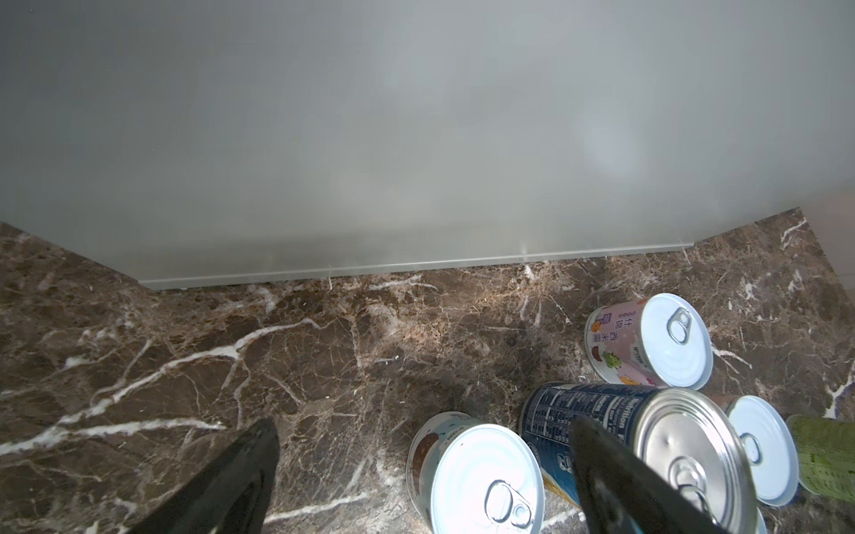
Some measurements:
(1) The blue Progresso soup can located at 672,425, left or right of the fingertips, and how much?
Solution: 14.2 centimeters right, roughly.
(2) Checking: how far is the blue Progresso soup can located at 672,425 from my camera right now?
Solution: Close to 16.8 centimeters.
